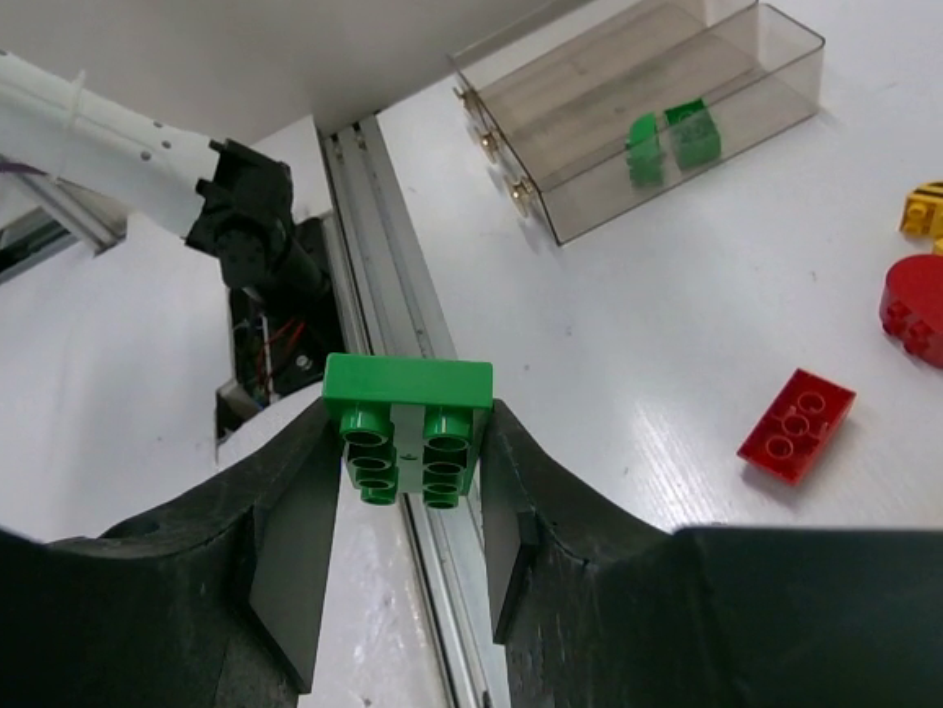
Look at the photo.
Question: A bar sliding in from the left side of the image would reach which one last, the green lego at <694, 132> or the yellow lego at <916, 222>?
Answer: the yellow lego

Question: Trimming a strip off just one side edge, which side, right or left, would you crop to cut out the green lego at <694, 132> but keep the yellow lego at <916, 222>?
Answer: left

